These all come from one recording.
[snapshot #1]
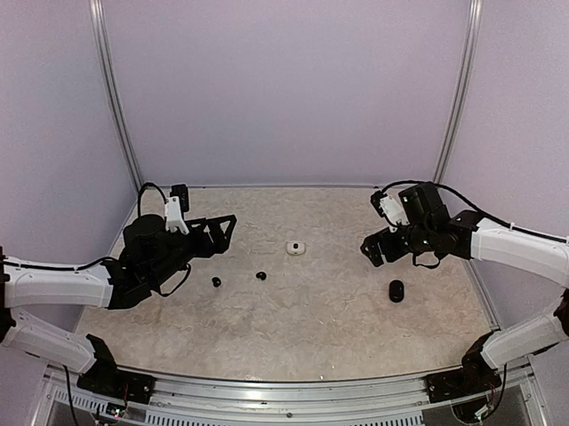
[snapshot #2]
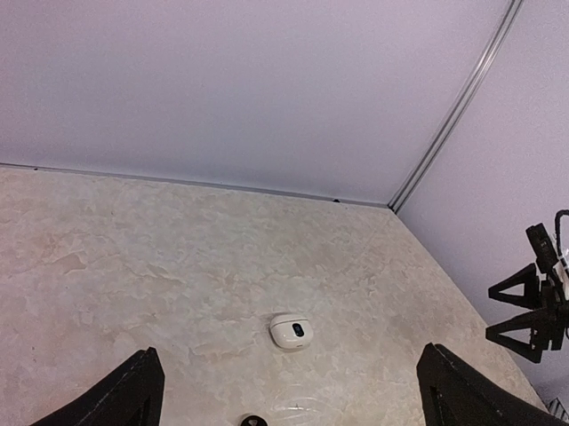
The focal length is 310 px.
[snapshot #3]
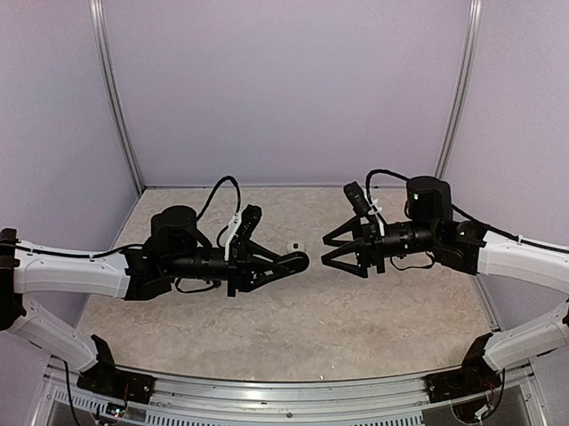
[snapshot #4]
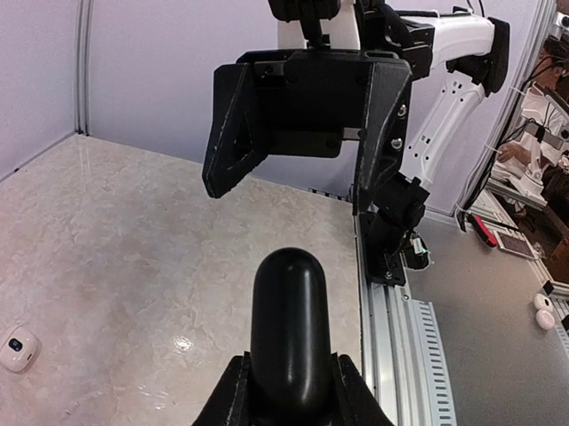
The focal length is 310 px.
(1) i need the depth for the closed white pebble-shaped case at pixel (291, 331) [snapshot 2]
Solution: Approximately 35.6cm.
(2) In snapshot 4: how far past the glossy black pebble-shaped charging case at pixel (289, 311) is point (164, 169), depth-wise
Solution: Approximately 53.0cm.
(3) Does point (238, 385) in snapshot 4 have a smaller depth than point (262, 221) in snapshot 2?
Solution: Yes.
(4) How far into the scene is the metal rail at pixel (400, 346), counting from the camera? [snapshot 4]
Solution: Approximately 38.0cm.
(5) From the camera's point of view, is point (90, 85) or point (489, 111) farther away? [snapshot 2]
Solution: Point (489, 111).
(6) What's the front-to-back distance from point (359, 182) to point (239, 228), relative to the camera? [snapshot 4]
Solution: Approximately 39.3cm.
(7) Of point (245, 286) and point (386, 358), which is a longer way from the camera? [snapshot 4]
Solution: Point (245, 286).
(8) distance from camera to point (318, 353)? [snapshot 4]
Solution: Approximately 8.0cm.
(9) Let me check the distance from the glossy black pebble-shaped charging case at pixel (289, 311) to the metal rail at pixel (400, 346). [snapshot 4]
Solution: Approximately 36.7cm.
